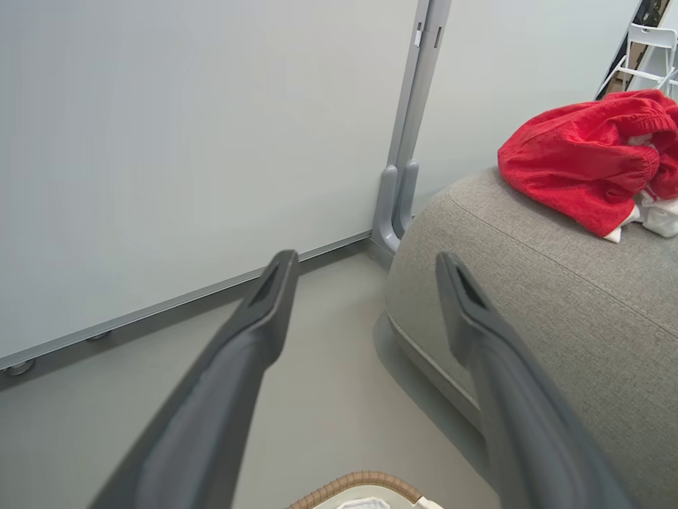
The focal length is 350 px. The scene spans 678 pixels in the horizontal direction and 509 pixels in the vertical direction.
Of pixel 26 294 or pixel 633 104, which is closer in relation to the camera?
pixel 633 104

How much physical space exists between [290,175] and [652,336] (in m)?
0.51

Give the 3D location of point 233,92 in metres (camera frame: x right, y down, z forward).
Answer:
(-0.138, -0.215, 0.450)

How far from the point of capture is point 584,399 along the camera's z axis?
31.3cm

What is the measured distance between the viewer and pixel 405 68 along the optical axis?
0.60 metres

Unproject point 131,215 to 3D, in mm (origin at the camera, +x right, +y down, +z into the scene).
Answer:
(-273, -52, 462)

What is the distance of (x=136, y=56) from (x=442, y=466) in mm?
642

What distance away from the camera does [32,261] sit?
42.0 centimetres

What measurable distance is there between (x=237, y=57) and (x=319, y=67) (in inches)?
5.04

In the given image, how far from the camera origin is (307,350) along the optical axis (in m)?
0.61

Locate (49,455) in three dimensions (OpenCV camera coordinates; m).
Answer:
(-0.370, 0.258, 0.443)

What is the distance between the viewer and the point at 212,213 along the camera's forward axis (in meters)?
0.53

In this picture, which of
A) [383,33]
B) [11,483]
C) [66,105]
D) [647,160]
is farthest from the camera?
[383,33]

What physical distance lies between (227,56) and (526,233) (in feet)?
1.36

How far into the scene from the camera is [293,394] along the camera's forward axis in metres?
0.55

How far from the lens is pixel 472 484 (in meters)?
0.47

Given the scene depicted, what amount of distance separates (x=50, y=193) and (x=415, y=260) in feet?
1.46

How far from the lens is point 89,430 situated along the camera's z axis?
474 millimetres

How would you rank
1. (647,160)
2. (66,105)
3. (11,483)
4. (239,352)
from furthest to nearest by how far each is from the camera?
(11,483), (66,105), (647,160), (239,352)

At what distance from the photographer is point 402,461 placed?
1.586 ft

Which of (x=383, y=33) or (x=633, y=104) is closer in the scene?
(x=633, y=104)

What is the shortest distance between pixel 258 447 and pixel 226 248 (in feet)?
1.00

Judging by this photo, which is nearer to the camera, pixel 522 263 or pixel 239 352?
pixel 239 352
